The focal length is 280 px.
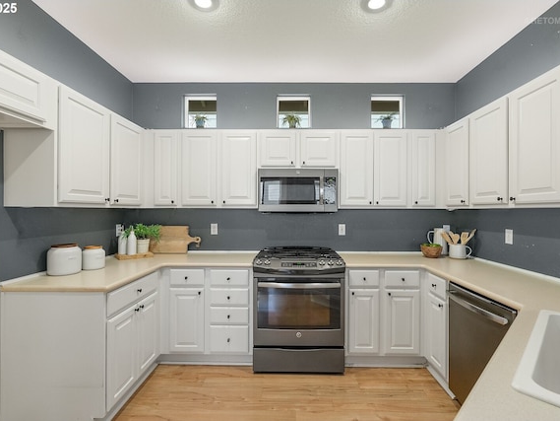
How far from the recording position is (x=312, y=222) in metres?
3.26

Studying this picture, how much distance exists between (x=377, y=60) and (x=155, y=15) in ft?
6.47

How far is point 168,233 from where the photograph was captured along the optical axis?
3.23 m

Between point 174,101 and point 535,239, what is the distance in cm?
374

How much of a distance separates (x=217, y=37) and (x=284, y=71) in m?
0.81

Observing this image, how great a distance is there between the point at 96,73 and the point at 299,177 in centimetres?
218

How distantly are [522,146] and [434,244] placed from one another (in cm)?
140

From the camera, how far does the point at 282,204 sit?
114 inches

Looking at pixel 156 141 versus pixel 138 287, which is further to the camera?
pixel 156 141

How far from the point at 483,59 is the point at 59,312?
4102 millimetres

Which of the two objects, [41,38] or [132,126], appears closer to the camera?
[41,38]

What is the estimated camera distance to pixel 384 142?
9.61 ft

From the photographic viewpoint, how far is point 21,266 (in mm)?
1996

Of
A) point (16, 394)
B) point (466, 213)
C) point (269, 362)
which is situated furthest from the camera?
point (466, 213)

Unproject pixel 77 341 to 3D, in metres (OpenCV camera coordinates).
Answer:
(-1.31, 0.85, 1.85)

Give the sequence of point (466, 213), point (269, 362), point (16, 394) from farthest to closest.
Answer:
1. point (466, 213)
2. point (269, 362)
3. point (16, 394)

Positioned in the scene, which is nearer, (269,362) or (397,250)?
(269,362)

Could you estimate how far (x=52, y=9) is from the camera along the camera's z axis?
212 centimetres

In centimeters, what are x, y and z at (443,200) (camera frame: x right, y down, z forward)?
(170, -10, 287)

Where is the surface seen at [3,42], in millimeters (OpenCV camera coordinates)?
(-1789, -1084, 1863)

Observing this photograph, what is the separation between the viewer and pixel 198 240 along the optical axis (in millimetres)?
3264

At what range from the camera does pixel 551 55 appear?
6.53 feet

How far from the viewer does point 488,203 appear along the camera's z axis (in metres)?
2.17
